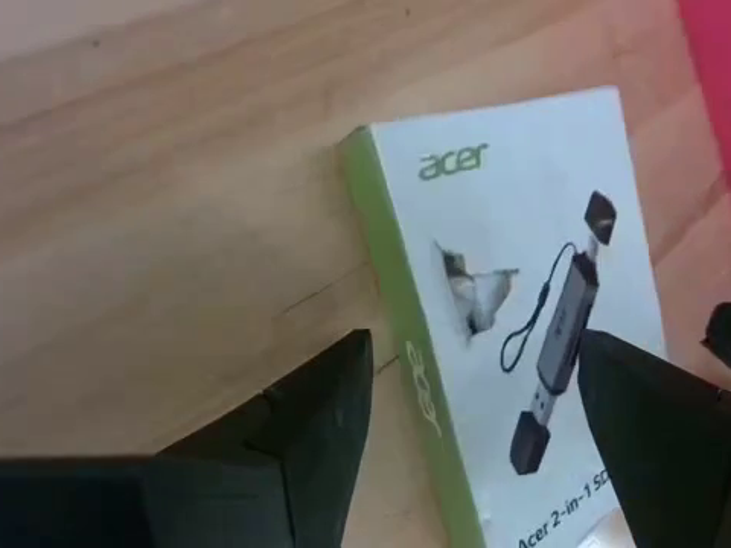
**The white box located at (526, 311) — how much sideways and how much up or down to line up (millimetres)?**
11 mm right and 3 mm up to line up with the white box located at (526, 311).

**If we only count the gripper's forward direction, how far is the white box located at (526, 311) from the fingertips (millimetres)?**
Roughly 15 mm ahead of the tips.

